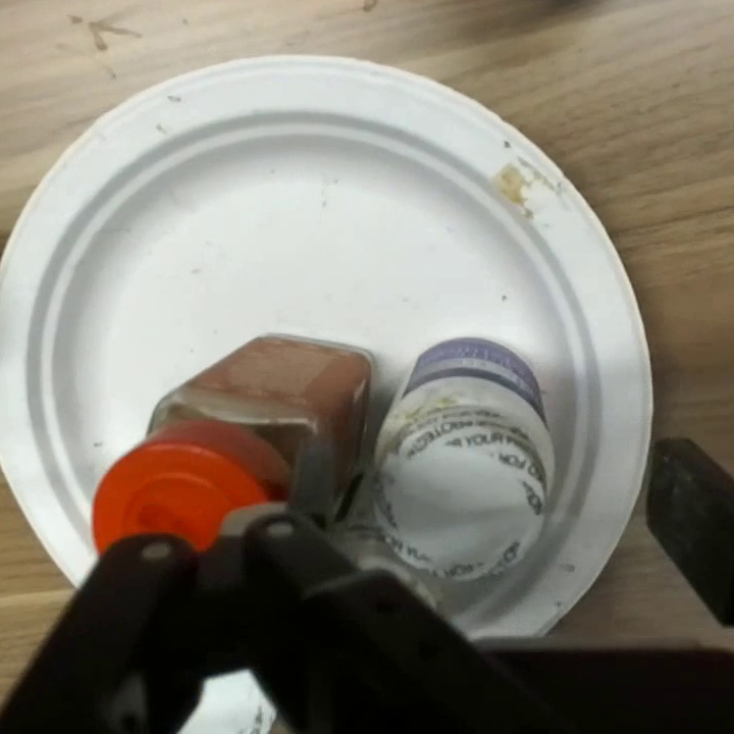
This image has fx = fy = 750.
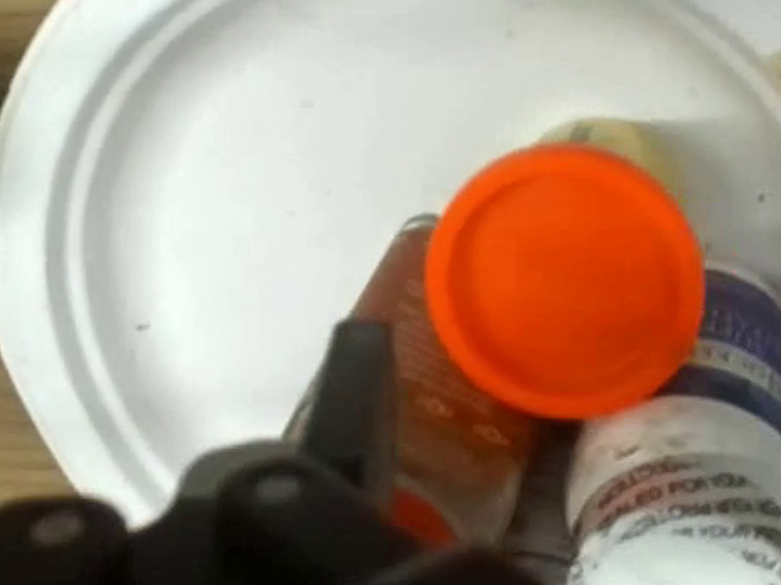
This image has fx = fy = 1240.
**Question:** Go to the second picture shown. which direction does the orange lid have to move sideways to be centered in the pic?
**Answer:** Left.

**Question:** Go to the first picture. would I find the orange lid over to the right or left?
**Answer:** Left.

